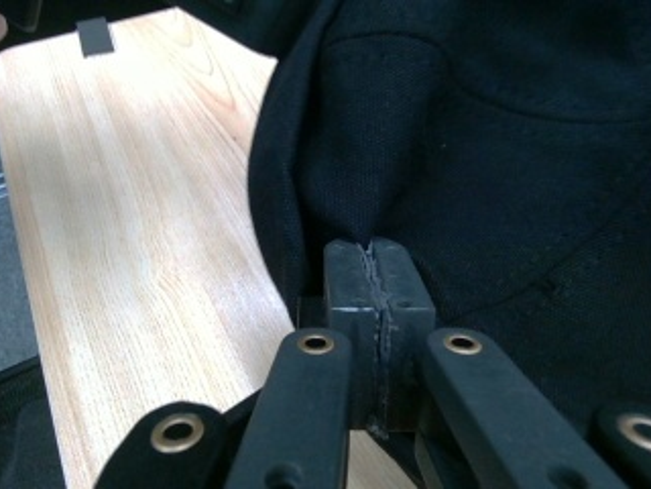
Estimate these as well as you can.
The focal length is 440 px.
The additional distance from the camera to the spot at pixel x=112, y=210, beyond the spot at pixel x=175, y=365, is 2.0 in.
Of the spot at pixel x=464, y=259 and the spot at pixel x=17, y=292, the shallower in depth is the spot at pixel x=464, y=259.
Relative to the camera, the spot at pixel x=11, y=261 sits at a depth of 38.8 in.
The camera depth at the spot at pixel x=123, y=379 is 6.5 in.
The actual distance between the spot at pixel x=531, y=241 and the spot at pixel x=112, y=210 is close to 7.5 in.
Measured from the camera, the spot at pixel x=531, y=241 is 6.1 in away.
